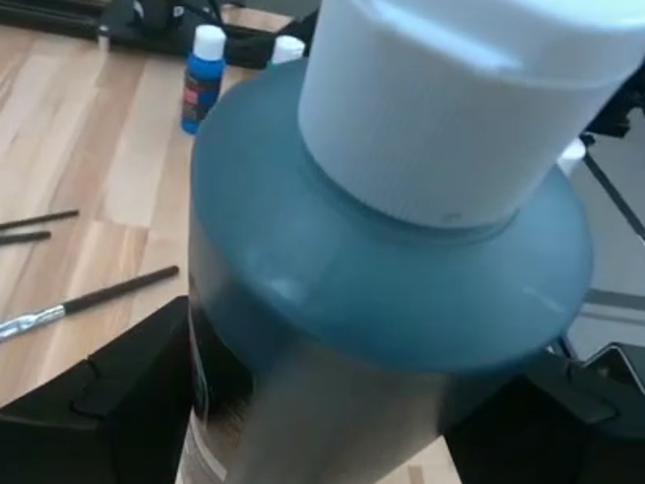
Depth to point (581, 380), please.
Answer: 7.4 cm.
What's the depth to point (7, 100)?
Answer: 45.3 cm.
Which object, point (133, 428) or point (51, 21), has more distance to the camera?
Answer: Point (51, 21).
